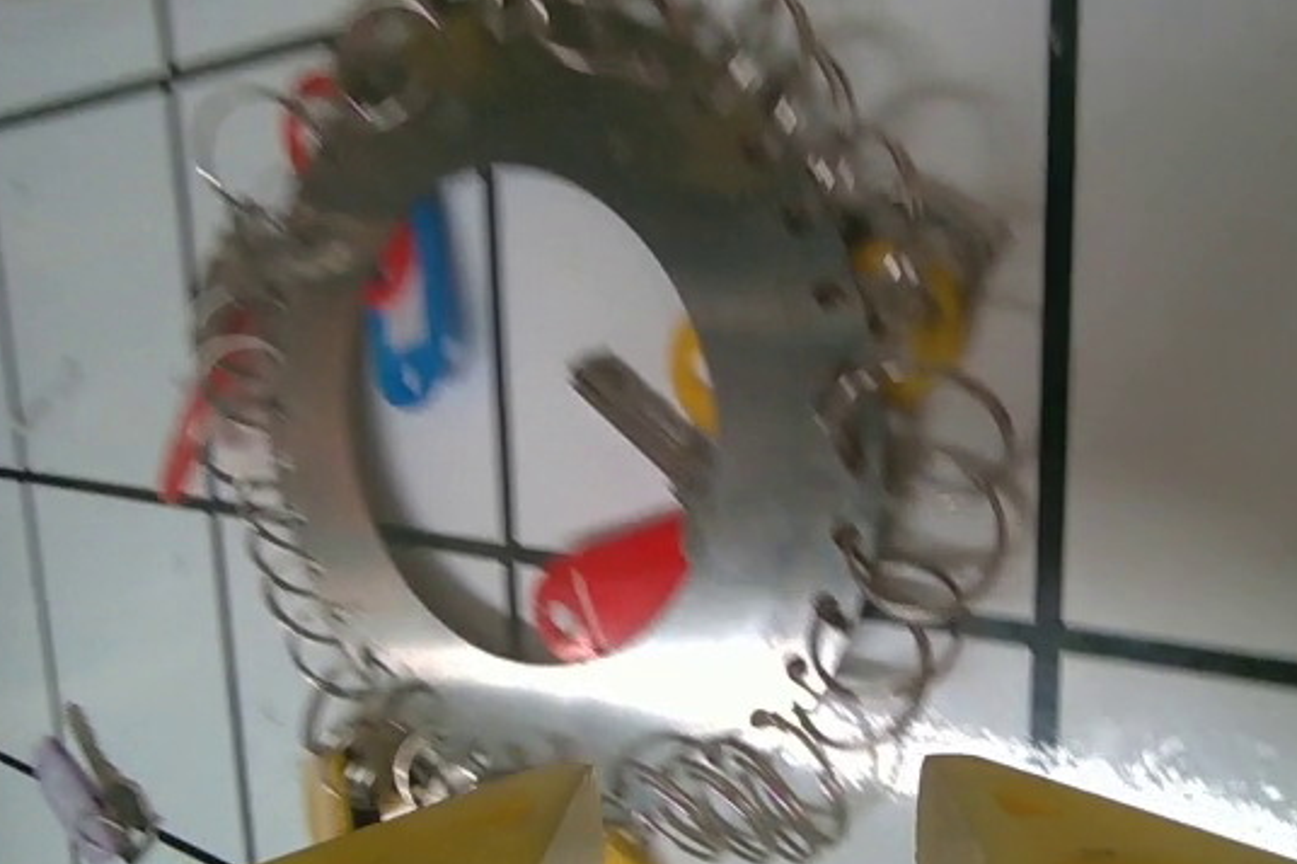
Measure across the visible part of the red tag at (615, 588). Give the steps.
Actual size ≈ 1.8 cm
Edges: (598, 543), (635, 638)
Size in the image = √((635 - 598)² + (638 - 543)²) = 102 px
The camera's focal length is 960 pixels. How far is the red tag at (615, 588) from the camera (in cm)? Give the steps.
Depth = focal length · actual size / size in the image = 960 · 1.8 / 102 = 16.9 cm
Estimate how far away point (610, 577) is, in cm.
16.5
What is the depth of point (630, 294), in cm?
15.8
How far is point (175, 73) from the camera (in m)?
0.216
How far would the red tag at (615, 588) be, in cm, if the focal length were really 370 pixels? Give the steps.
Depth = focal length · actual size / size in the image = 370 · 1.8 / 102 = 6.5 cm
